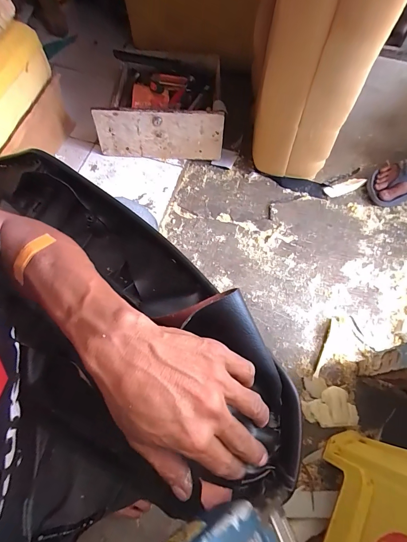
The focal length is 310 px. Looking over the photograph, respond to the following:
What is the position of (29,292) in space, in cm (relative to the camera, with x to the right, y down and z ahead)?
(-16.7, 2.0, 30.2)

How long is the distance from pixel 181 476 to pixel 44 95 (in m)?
0.920

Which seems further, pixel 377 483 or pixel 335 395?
pixel 335 395

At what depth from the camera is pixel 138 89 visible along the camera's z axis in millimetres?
951

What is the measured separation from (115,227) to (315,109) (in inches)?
22.46

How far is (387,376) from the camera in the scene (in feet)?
2.076

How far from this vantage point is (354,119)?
3.387ft

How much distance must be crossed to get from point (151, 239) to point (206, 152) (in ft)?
2.016

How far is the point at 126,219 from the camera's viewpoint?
0.424 meters

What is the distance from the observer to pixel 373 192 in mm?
925

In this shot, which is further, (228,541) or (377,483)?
(377,483)

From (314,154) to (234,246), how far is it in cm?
31.5

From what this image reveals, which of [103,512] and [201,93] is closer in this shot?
[103,512]

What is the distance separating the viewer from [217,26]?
910 millimetres

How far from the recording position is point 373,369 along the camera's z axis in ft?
2.187

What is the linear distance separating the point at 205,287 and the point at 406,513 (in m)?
0.404

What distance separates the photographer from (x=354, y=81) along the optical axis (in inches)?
24.36

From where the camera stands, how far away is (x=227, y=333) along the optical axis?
0.284m

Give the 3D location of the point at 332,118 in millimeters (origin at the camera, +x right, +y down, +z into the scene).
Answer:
(294, -346, 715)

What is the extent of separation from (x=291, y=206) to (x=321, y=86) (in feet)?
1.024

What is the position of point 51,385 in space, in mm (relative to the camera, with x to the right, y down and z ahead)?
(-191, 143, 393)

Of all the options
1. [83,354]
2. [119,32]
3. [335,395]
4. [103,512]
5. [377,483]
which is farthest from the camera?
[119,32]

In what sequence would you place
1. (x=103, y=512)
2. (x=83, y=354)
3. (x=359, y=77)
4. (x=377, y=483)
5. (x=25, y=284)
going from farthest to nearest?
(x=359, y=77)
(x=377, y=483)
(x=103, y=512)
(x=25, y=284)
(x=83, y=354)
